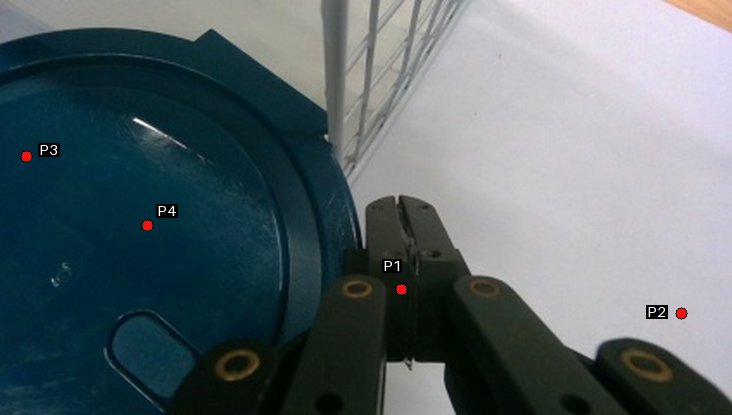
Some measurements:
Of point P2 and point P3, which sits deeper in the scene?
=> point P2
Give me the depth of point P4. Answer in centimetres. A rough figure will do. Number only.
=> 9
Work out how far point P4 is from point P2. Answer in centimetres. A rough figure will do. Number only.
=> 22
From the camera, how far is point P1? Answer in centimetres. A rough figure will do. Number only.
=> 8
